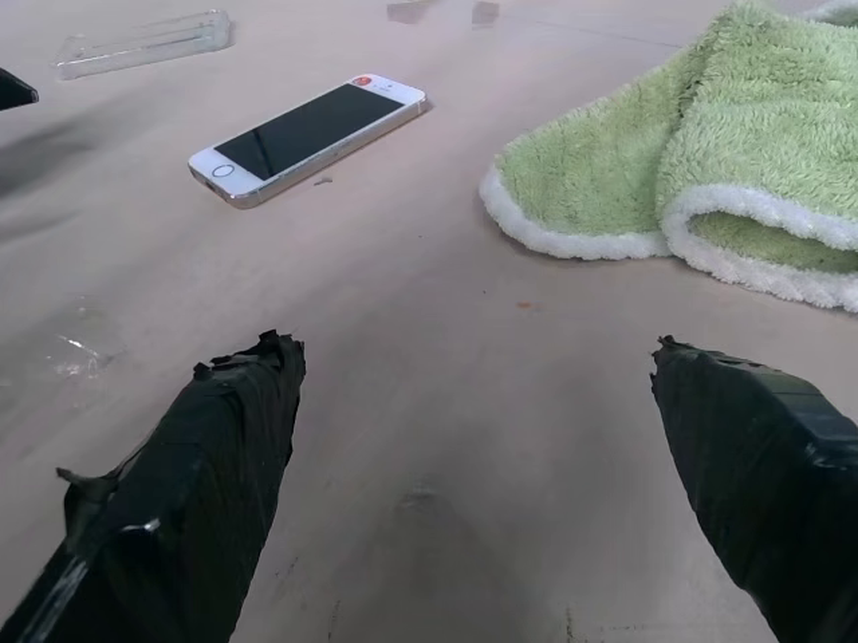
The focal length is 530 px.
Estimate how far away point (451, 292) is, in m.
0.177
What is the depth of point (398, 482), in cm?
13.2
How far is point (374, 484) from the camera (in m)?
0.132
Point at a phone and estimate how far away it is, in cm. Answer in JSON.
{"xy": [306, 137], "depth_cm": 25.8}
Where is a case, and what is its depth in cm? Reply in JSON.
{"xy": [145, 42], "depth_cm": 39.7}
